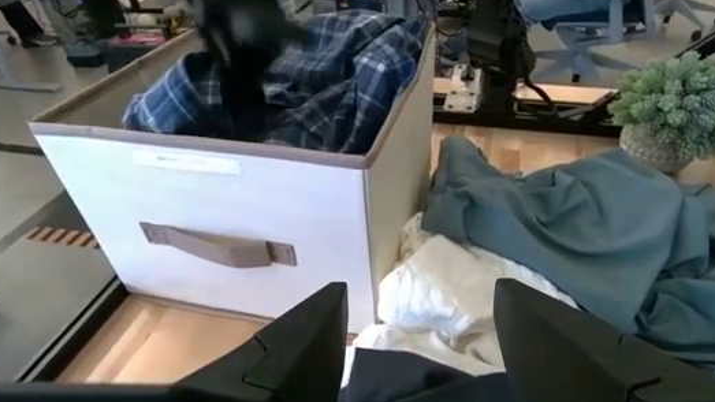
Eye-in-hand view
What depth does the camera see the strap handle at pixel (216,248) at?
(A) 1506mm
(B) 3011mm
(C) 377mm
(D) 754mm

(C)

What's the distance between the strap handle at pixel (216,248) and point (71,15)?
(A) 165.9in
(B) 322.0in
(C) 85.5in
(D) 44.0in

(A)

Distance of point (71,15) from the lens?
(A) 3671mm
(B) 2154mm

(A)

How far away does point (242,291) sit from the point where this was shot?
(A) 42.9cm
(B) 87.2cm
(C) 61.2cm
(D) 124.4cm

(A)

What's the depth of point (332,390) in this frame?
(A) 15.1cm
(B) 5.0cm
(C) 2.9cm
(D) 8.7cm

(D)

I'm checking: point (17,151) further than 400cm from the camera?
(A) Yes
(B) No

(B)

